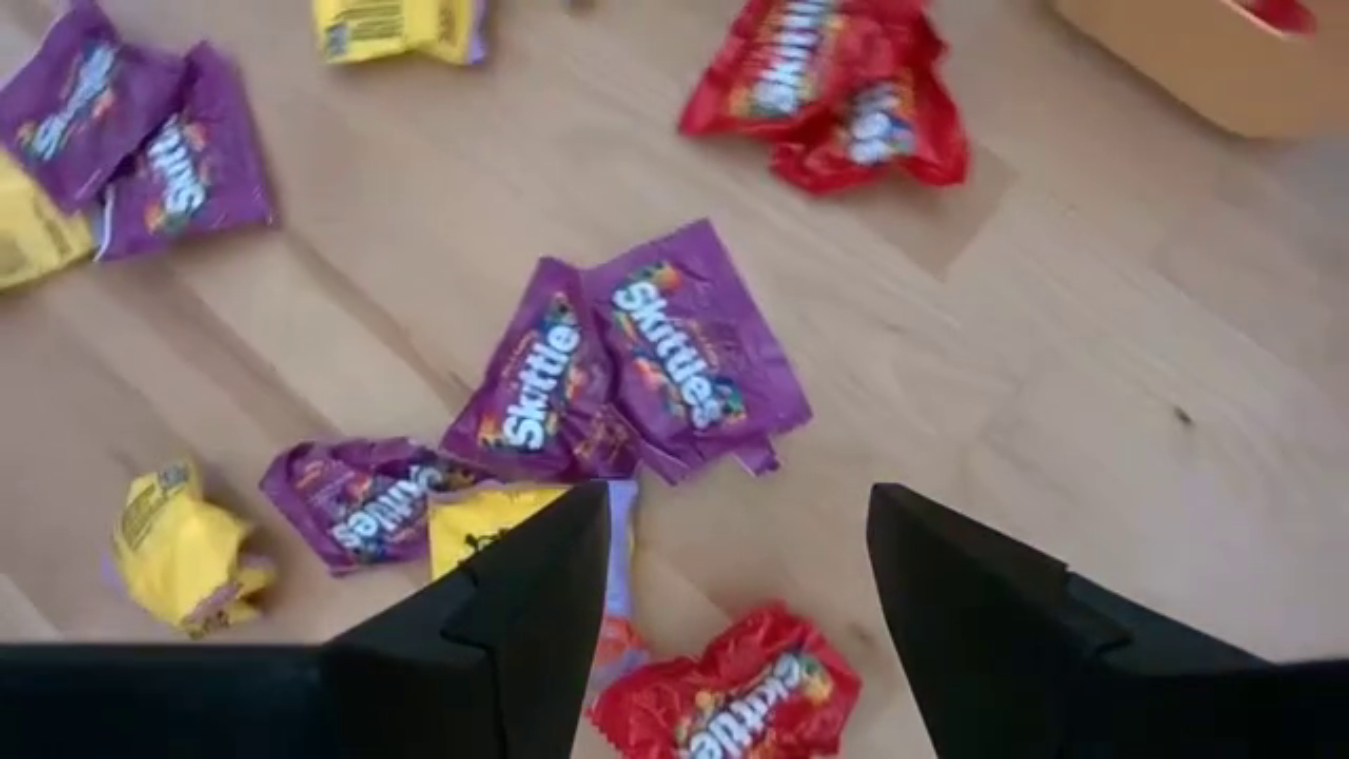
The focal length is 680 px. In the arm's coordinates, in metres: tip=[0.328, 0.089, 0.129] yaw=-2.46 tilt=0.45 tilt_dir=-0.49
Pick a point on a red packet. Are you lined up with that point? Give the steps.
Red packet: at (726, 696)
Going straight down, the gripper lands at: (772, 458)
Gap right in the picture ≈ -0.015 m
Gap up in the picture ≈ -0.079 m
Picture right, in the arm's axes = (cos(yaw), sin(yaw)) = (cos(-2.46), sin(-2.46)) = (-0.777, -0.630)
Picture up, in the arm's axes = (-sin(yaw), cos(yaw)) = (0.630, -0.777)
Move = gap right * picture right + gap up * picture up = -0.015 * (-0.777, -0.630) + (-0.079) * (0.630, -0.777) = (-0.038, 0.071) m
New position = tip + move = (0.328, 0.089) + (-0.038, 0.071) = (0.290, 0.160) m
Distance to move = sqrt((-0.038)^2 + 0.071^2) = 0.081 m
Lined up (within 0.02 m)? 0.081 >= 0.02, so no
